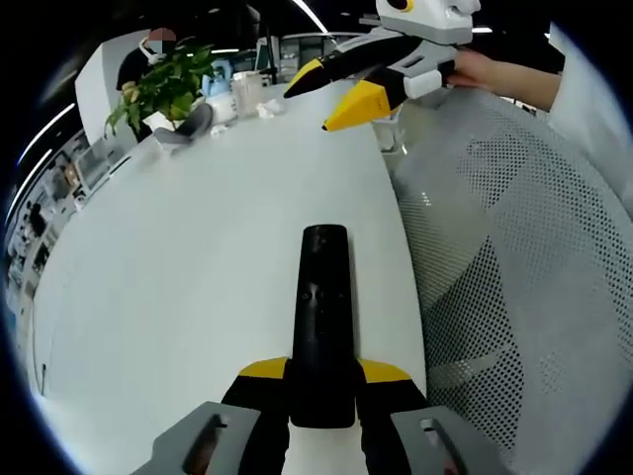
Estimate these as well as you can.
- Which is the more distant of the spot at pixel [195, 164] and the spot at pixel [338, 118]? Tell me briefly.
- The spot at pixel [195, 164] is farther.
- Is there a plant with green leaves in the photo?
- Yes, there is a leafy green plant near the far end of the table.
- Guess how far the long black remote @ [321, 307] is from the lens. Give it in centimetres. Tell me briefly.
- Close to 12.1 centimeters.
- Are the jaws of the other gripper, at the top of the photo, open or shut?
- Partly open
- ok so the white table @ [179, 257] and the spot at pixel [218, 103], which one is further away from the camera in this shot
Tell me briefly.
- The spot at pixel [218, 103] sits farther back.
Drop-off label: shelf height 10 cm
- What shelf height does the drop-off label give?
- The label gives a shelf height of 10 cm.
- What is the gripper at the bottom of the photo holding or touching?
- It has a long black object between its yellow-tipped jaws.
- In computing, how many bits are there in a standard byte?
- Eight bits
